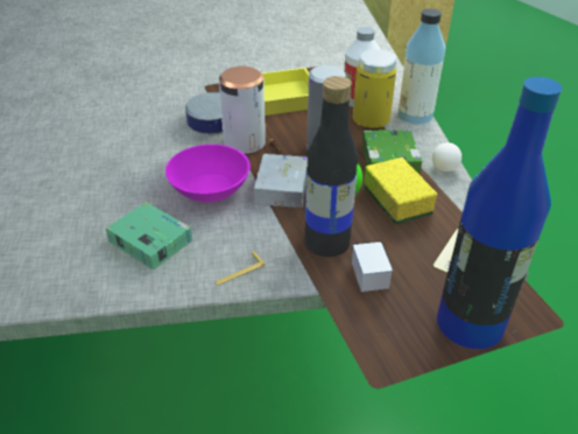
What is the depth value of the bottle at (x=500, y=226) (meters)?
0.56 m
What's nearer the camera in this picture, the spot at pixel (x=395, y=182) or the can at (x=205, y=113)?
the spot at pixel (x=395, y=182)
So how far away from us is the spot at pixel (x=269, y=321) in this picture (meters)?
1.69 m
How far is the ball at (x=446, y=156) from where the picture was taken (meters)?
0.89 m
Please compare the spot at pixel (x=549, y=261) and the spot at pixel (x=8, y=158) and say which is nearer to the camera.
the spot at pixel (x=8, y=158)
Distance between the bottle at (x=500, y=226) and the spot at pixel (x=40, y=351) please
Report lengths in meters.
1.40 m
What is the distance between the camera and the spot at pixel (x=40, y=351) (meters)?
1.61 m
Depth reading at the spot at pixel (x=108, y=334) (meters)?
1.66 m
